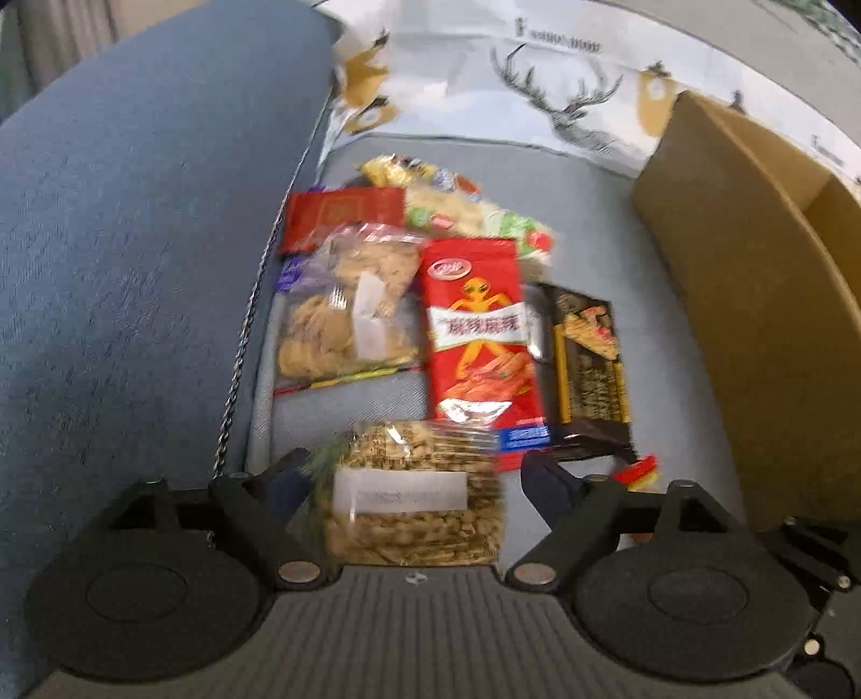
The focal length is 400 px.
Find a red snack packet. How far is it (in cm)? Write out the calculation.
Pixel: (479, 362)
Edges: (428, 362), (526, 345)
Size in the image = sqrt((526 - 428)**2 + (362 - 345)**2) = 99 px
Actual size ~ 5.4 cm
Depth = focal length * actual size / size in the image = 400 * 5.4 / 99 = 21.8 cm
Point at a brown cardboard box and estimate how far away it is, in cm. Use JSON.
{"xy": [710, 214], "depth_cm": 22.1}
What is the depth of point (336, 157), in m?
0.331
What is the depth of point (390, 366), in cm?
20.5
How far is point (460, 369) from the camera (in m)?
0.207
